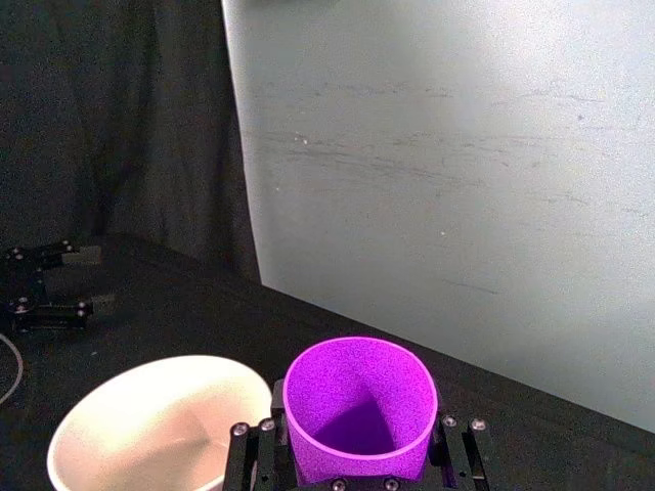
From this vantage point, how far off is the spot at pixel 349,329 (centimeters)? 49.3
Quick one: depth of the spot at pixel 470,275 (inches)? 28.3
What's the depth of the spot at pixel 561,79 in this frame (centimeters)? 55.8
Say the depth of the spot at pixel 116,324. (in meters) 0.514
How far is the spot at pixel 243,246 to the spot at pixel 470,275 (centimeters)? 49.2
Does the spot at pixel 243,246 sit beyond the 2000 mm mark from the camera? no
